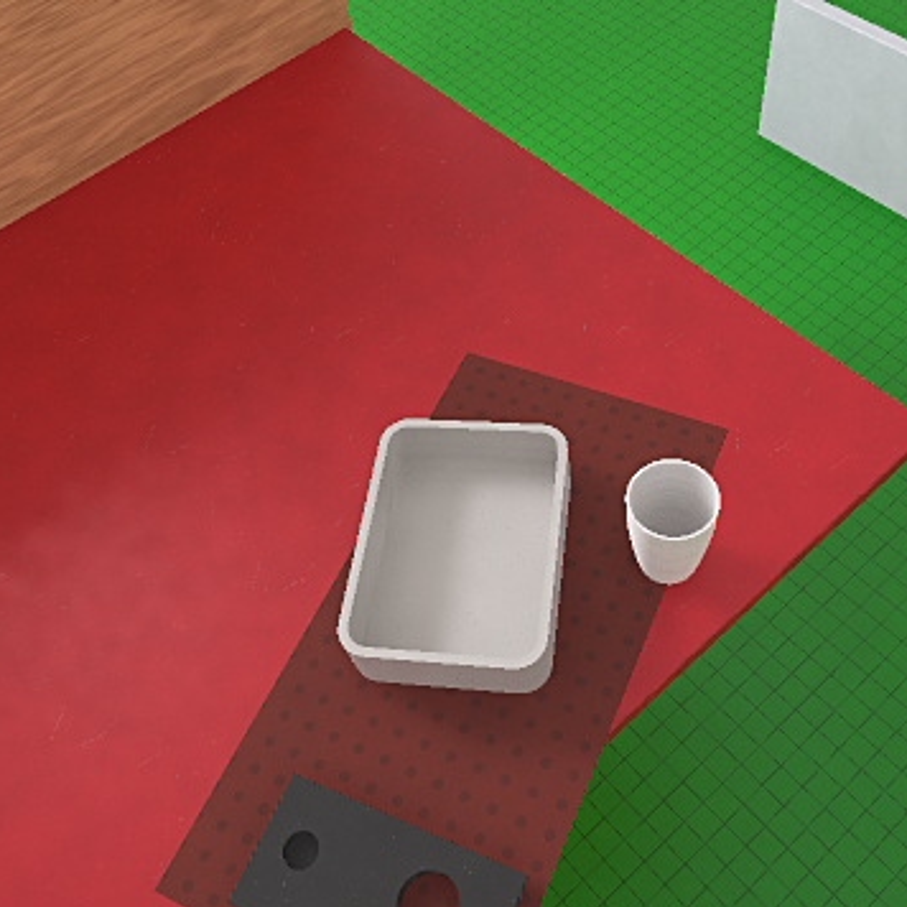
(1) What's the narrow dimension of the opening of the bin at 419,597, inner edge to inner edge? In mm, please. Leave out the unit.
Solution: 164
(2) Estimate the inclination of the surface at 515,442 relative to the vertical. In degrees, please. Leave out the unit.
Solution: 2
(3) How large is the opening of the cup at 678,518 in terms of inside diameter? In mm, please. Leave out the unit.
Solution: 73
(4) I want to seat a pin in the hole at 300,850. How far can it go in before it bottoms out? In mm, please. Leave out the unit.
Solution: 11
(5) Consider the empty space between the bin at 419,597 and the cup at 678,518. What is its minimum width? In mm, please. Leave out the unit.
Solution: 60
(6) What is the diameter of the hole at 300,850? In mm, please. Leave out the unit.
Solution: 30
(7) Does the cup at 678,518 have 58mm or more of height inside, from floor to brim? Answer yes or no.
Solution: Yes
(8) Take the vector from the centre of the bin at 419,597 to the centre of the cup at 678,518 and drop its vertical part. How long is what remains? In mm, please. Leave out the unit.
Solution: 188
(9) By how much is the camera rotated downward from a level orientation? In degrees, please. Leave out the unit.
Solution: 56
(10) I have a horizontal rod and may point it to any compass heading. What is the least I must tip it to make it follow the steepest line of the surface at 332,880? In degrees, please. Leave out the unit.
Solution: 0
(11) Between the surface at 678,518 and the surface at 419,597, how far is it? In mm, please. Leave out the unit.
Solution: 250
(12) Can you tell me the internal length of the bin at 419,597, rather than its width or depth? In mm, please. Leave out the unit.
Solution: 225
